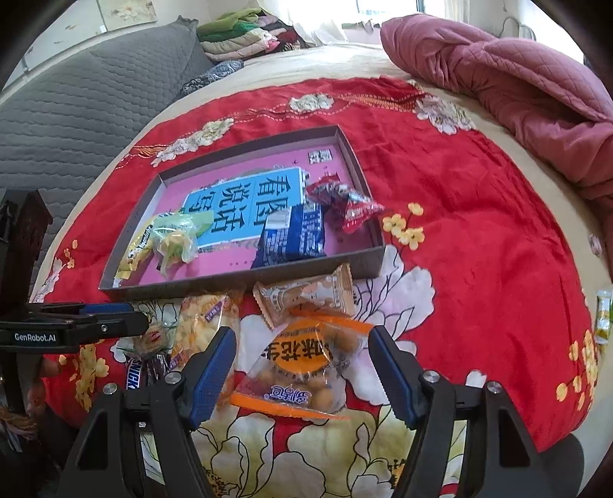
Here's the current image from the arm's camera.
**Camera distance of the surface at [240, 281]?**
Roughly 178 mm.

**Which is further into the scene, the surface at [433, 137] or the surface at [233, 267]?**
The surface at [433, 137], it's more distant.

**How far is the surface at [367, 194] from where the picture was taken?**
Somewhere near 199 mm.

